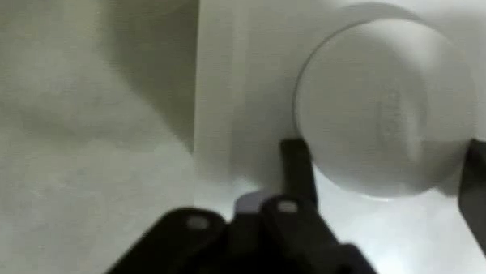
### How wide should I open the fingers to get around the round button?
Around 5 cm, I'd say.

